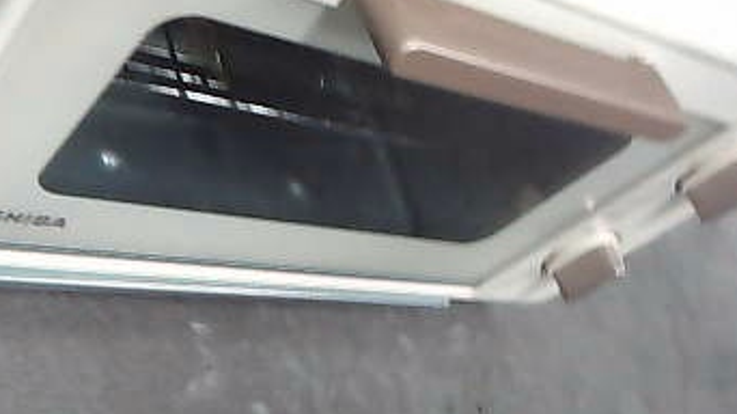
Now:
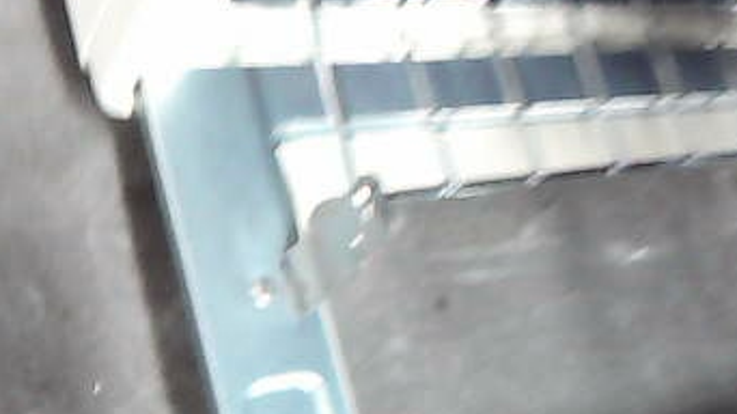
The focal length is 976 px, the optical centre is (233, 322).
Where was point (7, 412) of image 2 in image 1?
out of view
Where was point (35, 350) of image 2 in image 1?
out of view
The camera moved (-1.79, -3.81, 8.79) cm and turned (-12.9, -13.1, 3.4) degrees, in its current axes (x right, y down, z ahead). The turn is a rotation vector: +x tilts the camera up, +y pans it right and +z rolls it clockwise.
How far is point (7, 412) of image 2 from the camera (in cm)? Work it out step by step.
Same point in image 1: out of view, so can't triangulate
Depth: about 23.5 cm
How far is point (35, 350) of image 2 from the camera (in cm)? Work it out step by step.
Same point in image 1: out of view, so can't triangulate
Depth: about 24.2 cm
